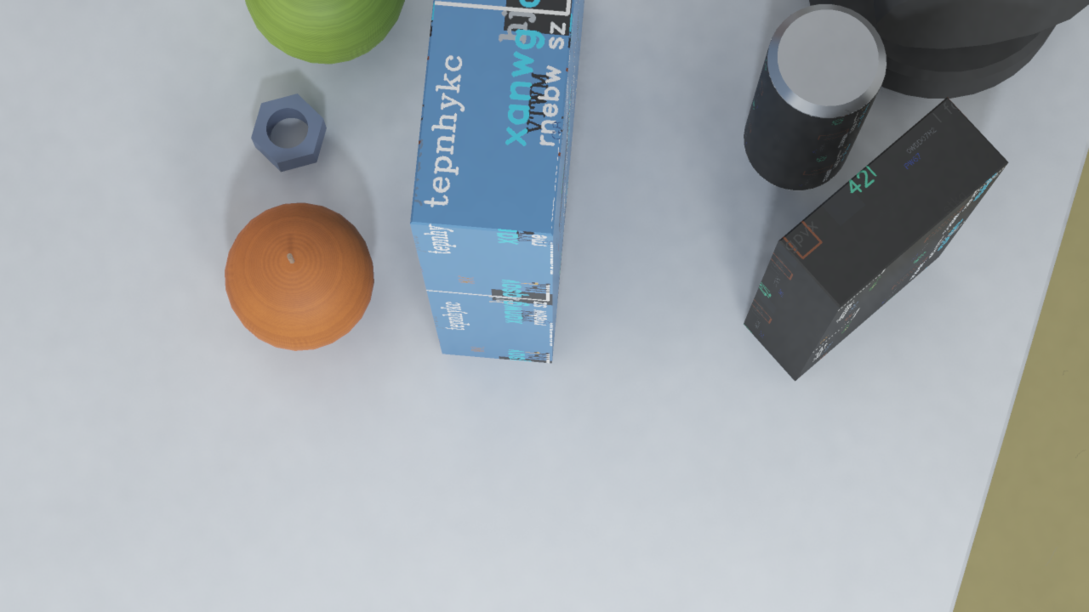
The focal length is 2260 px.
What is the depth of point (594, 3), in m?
1.149
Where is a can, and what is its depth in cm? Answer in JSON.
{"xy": [813, 95], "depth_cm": 99.9}
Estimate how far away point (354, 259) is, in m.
1.066
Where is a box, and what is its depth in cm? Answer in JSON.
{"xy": [871, 238], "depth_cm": 94.3}
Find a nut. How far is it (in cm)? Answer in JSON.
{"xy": [282, 112], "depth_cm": 112.5}
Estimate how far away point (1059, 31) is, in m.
1.145
